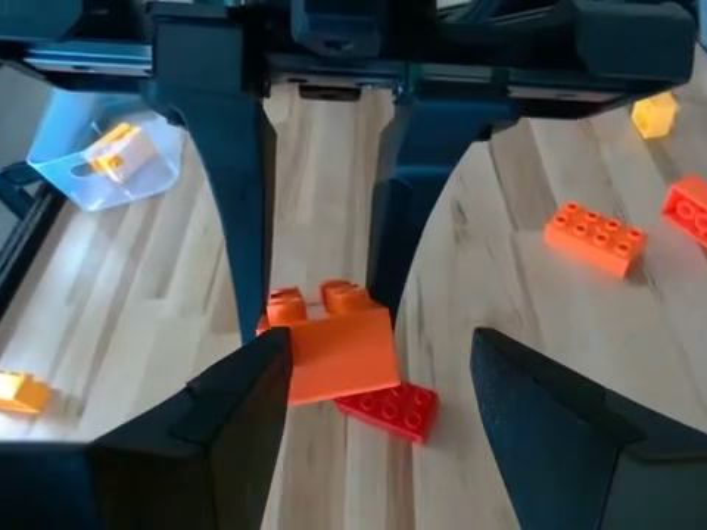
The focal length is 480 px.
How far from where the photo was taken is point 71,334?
43.9 cm

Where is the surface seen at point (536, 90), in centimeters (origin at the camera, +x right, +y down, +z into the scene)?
(4.8, -4.6, 12.6)

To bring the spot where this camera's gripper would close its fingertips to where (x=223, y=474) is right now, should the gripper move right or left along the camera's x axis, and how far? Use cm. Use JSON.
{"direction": "left", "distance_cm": 2.5}

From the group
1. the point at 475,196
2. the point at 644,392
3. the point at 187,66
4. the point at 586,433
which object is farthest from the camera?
the point at 475,196

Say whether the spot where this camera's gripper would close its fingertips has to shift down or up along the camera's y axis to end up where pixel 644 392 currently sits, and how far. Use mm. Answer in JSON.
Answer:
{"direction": "down", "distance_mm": 61}

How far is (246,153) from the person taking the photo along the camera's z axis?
122 mm

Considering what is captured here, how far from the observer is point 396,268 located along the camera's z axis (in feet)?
0.455

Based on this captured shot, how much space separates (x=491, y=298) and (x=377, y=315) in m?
0.260

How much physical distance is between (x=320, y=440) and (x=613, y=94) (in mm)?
278

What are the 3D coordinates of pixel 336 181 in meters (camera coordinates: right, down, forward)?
(-0.018, -0.085, 0.490)

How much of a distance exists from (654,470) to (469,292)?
32.6 centimetres

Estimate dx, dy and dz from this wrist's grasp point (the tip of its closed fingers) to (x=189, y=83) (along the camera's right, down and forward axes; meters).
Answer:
(-0.048, -0.064, 0.005)

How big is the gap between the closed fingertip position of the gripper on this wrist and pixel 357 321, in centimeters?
2.0

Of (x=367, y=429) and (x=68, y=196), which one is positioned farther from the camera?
(x=68, y=196)

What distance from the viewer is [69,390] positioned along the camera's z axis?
40.0 cm

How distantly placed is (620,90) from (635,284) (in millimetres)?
268

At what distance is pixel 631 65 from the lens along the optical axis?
0.121 metres

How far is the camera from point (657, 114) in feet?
1.356

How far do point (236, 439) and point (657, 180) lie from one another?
445mm

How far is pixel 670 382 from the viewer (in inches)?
12.00

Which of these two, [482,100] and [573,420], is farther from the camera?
[482,100]

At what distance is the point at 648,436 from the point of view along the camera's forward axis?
0.062 metres

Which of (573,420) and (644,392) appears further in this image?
(644,392)

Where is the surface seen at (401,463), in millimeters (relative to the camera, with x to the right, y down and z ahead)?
(31, 129, 310)

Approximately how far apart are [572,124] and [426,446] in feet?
1.121

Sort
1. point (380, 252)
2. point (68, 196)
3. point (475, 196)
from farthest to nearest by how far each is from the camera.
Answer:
1. point (68, 196)
2. point (475, 196)
3. point (380, 252)

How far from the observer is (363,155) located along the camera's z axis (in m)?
0.505
